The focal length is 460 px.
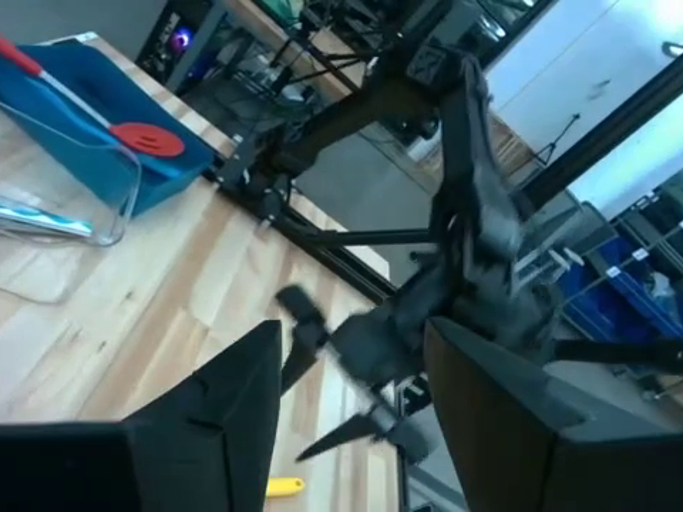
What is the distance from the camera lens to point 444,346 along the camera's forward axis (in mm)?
93

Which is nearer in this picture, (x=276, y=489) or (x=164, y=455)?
(x=164, y=455)

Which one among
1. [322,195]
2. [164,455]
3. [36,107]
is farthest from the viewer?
[322,195]

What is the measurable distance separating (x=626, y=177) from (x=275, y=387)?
5264 millimetres

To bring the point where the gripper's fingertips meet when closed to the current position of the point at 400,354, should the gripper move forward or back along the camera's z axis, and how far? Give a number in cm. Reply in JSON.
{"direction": "forward", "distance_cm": 26.7}

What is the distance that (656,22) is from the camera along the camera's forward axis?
436.2 cm

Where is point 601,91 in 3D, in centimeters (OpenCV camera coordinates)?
(257.9, -163.6, 470.4)

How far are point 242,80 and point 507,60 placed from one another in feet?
9.673

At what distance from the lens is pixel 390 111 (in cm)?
60.0

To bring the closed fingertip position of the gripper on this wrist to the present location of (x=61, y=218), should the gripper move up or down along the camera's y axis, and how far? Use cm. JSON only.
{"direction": "up", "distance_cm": 6.3}

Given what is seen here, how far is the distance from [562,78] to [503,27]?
2.588 ft

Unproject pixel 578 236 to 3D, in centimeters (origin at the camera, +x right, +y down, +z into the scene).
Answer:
(191.9, -15.5, 382.9)

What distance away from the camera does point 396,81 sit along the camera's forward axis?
55.0 cm

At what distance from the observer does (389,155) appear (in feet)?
15.577

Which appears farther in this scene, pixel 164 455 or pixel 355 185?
pixel 355 185

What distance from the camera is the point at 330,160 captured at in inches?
148.66

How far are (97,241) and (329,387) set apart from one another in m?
0.358

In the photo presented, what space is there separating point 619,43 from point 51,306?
5403 mm

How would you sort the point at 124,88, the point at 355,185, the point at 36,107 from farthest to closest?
the point at 355,185, the point at 124,88, the point at 36,107

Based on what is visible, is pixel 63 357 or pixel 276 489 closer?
pixel 63 357

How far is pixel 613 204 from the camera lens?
4657 millimetres

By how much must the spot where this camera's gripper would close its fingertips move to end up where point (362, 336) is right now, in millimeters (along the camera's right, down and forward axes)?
(12, 47, 275)

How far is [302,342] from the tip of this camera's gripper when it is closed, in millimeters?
291

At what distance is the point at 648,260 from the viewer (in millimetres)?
4658

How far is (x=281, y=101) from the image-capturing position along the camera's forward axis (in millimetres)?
2892

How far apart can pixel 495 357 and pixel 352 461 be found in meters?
0.556

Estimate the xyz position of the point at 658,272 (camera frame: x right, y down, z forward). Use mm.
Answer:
(3127, 164, 4686)
